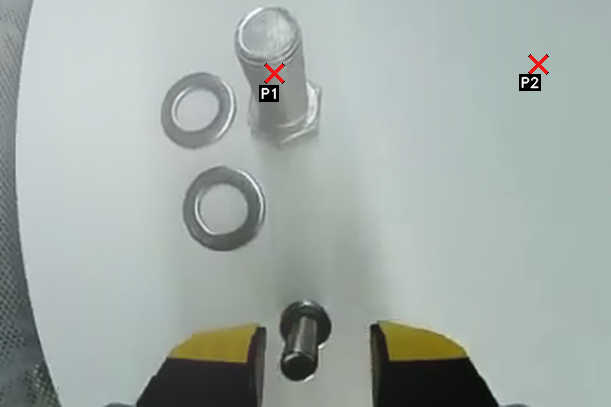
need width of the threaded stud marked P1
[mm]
Maybe 18 mm.
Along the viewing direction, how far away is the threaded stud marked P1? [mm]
It's 101 mm away.
